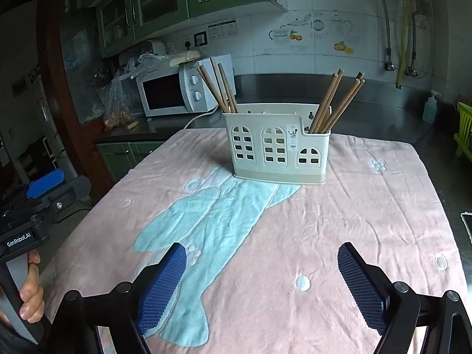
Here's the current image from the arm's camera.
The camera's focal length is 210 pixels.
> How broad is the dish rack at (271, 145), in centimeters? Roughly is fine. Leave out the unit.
19
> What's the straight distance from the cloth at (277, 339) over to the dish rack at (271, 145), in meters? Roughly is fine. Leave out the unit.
0.31
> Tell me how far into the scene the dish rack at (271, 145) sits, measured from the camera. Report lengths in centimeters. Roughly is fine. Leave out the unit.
37
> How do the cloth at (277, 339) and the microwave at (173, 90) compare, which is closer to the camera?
cloth
